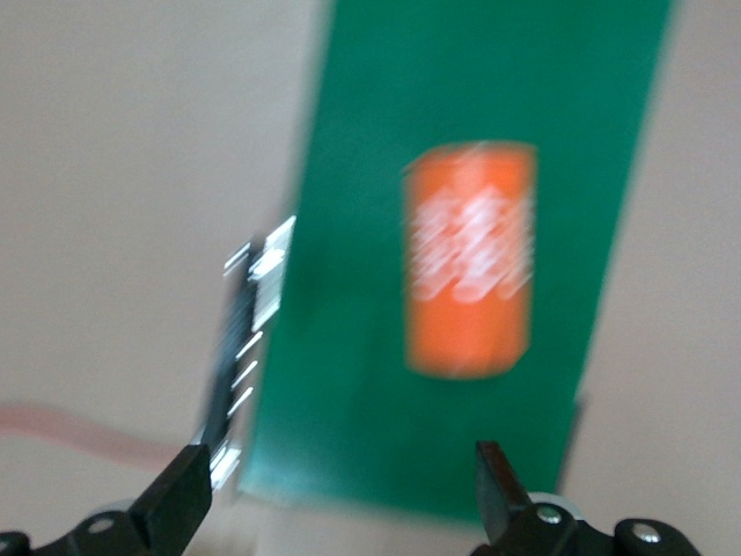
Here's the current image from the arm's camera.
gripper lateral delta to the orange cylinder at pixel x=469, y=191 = 5.1 centimetres to the right
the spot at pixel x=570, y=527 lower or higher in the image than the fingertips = lower
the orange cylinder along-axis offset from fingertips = 3.4 centimetres
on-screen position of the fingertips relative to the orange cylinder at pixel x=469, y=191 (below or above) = below
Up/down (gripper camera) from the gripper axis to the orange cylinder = up
